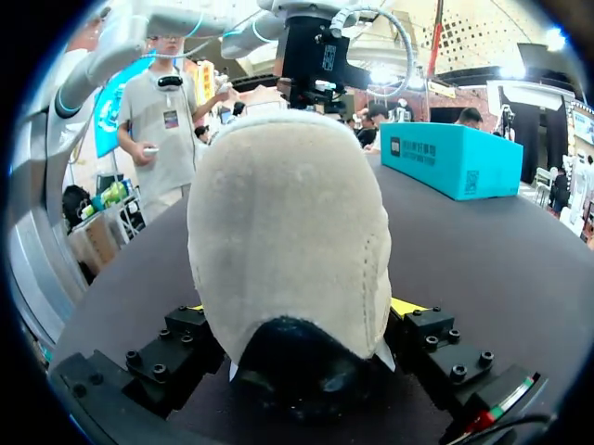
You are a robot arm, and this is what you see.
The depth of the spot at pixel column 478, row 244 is 17.1 centimeters.
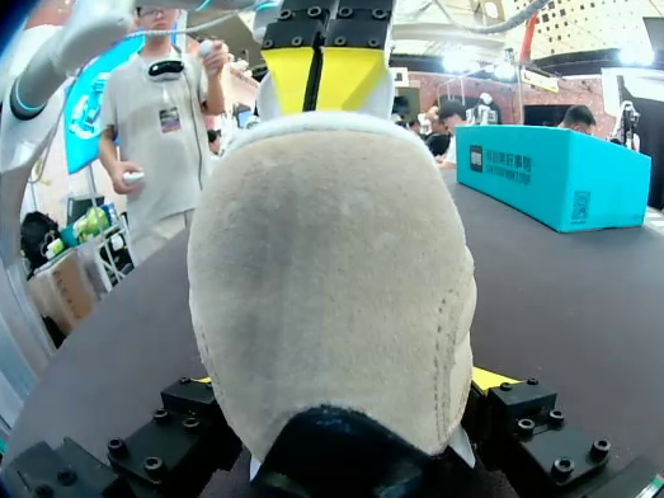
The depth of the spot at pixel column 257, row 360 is 4.9 centimeters.
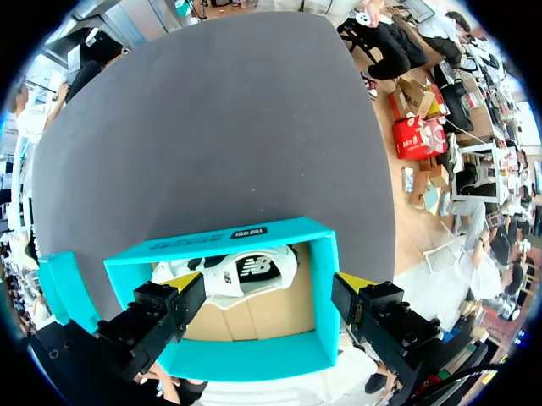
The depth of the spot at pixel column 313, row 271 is 33.6 centimeters.
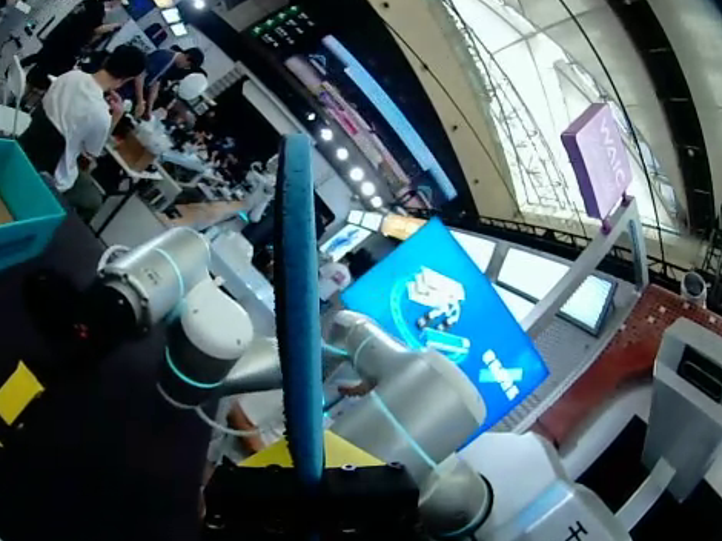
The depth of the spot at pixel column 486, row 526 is 35.8 centimeters.
